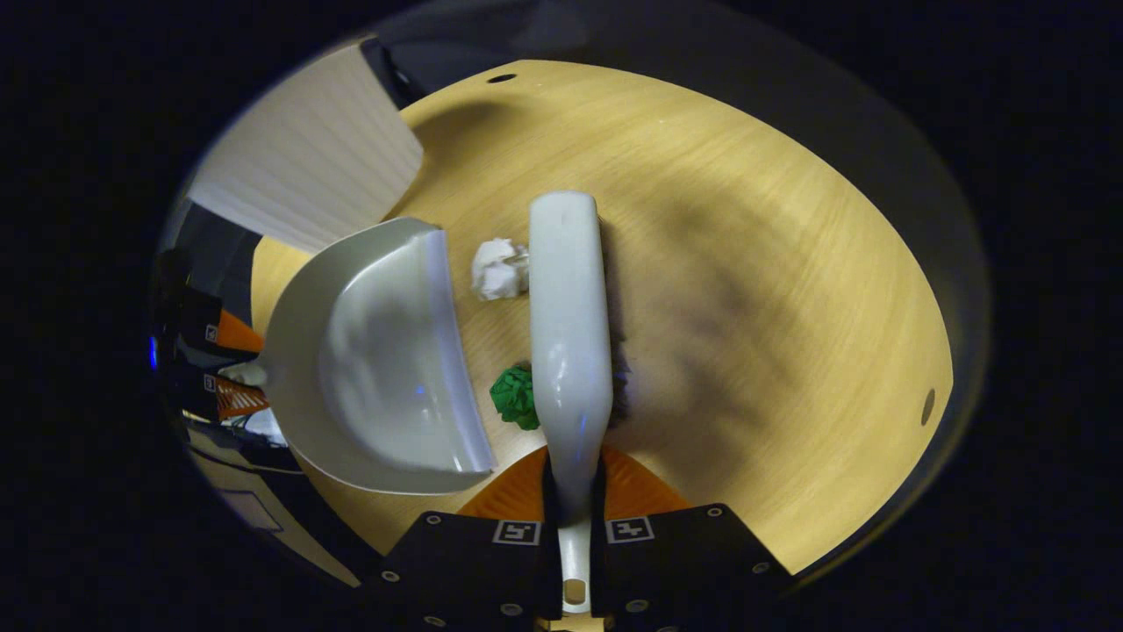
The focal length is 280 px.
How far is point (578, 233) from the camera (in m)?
0.112
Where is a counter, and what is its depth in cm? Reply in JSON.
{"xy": [772, 290], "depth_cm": 14.7}
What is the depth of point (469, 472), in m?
0.163
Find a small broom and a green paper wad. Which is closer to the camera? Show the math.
Small broom: pixel (568, 308), depth ≈ 10.6 cm
Green paper wad: pixel (514, 397), depth ≈ 14.9 cm
Depths: 10.6 < 14.9
Closer to the camera: small broom
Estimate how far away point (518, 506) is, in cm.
8.0
